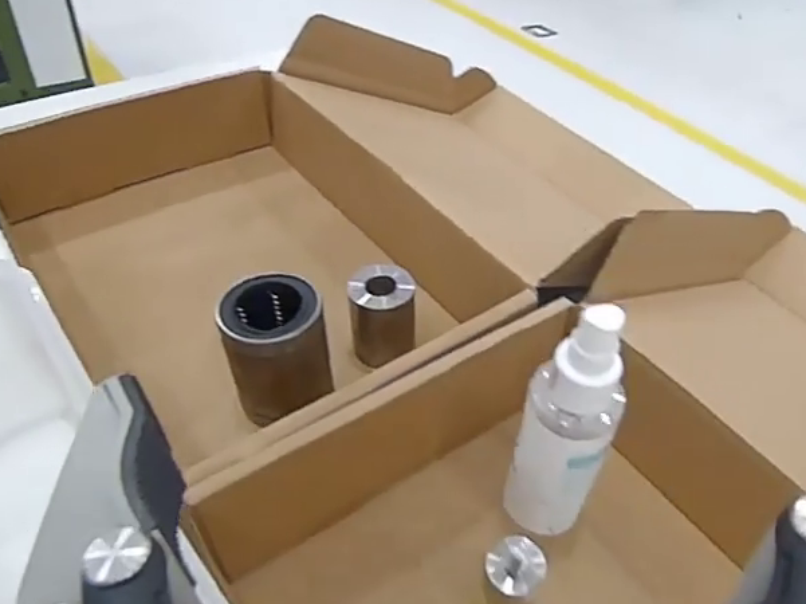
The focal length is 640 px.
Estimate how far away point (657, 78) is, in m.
2.347
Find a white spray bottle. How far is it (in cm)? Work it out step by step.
Location: (571, 416)
Opposite edges: (526, 408), (616, 429)
Apparent size = √((616 − 526)² + (429 − 408)²) = 92 px
True size ≈ 3.8 cm
Distance = focal length × true size / apparent size = 640 × 3.8 / 92 = 26.4 cm
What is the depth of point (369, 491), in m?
0.324
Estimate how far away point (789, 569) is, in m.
0.078
